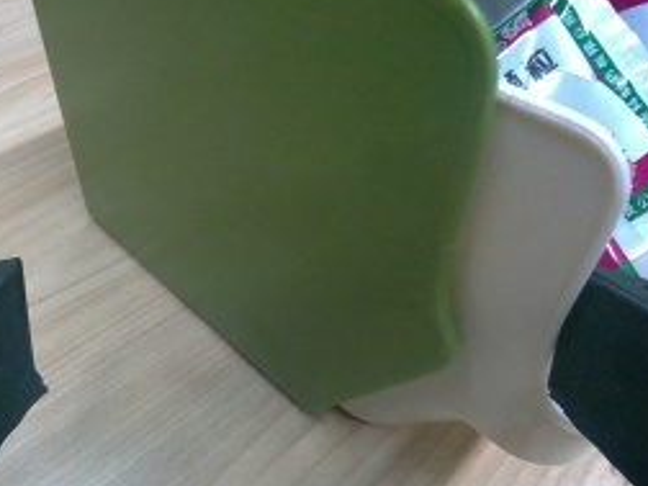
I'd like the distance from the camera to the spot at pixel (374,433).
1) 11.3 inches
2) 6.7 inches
2
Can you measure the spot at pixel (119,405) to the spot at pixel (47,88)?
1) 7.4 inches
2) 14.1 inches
1
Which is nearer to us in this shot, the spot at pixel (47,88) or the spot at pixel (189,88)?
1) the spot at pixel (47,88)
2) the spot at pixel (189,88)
2
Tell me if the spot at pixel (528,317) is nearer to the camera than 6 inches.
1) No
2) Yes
2
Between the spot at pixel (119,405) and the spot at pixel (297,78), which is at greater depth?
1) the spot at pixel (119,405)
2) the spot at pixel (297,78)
1
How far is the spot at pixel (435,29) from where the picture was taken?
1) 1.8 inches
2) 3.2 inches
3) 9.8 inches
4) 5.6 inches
2
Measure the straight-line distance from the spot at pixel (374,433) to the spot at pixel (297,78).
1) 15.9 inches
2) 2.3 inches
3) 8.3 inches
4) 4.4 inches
4
